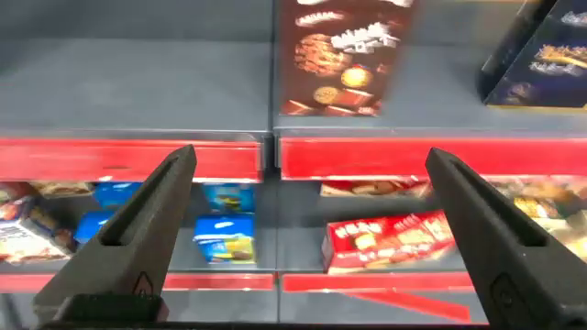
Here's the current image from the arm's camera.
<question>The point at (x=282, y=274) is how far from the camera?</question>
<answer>23.8 inches or so.</answer>
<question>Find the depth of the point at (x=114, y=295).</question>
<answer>Roughly 2.4 inches.</answer>
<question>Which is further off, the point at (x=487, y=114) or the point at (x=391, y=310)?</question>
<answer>The farther one is the point at (x=391, y=310).</answer>
